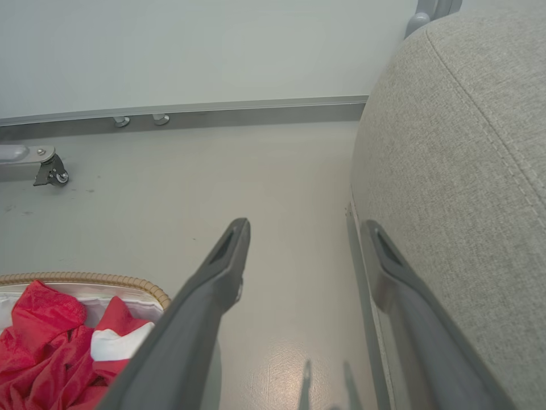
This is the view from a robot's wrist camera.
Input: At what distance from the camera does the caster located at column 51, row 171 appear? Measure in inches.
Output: 22.9 in
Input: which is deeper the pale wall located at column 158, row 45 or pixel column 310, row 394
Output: the pale wall located at column 158, row 45
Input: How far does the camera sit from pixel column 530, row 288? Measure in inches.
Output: 4.6 in
